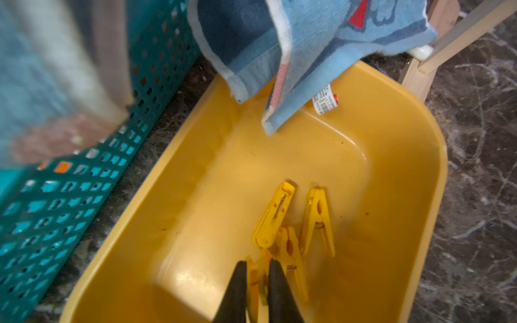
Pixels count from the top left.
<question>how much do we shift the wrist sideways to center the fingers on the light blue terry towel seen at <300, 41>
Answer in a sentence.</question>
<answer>Compared with the fingertips, the light blue terry towel seen at <300, 41> sits off to the side by 2.0 cm right.</answer>
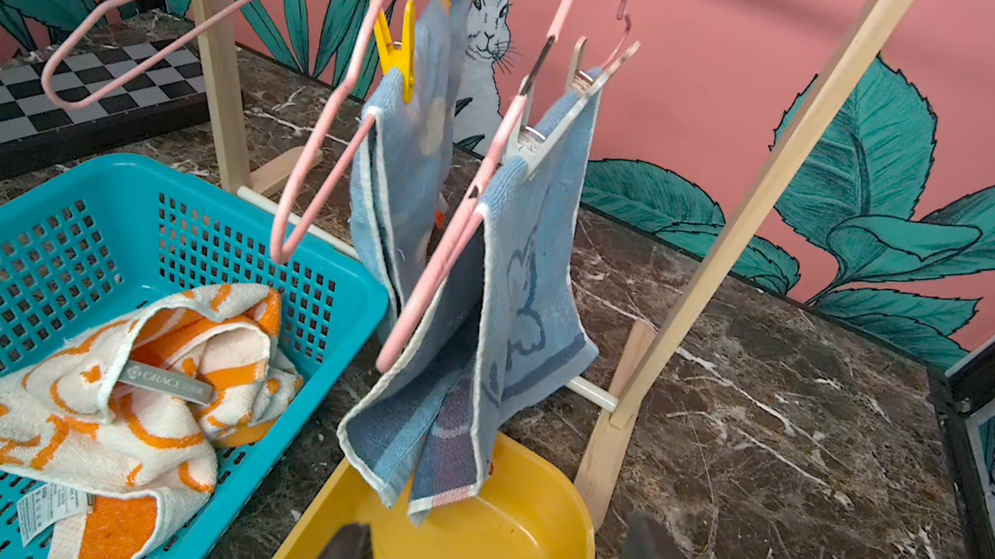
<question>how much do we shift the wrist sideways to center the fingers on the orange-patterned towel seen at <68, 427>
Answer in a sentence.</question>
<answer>Compared with the fingertips, the orange-patterned towel seen at <68, 427> sits off to the side by 27.6 cm left.</answer>
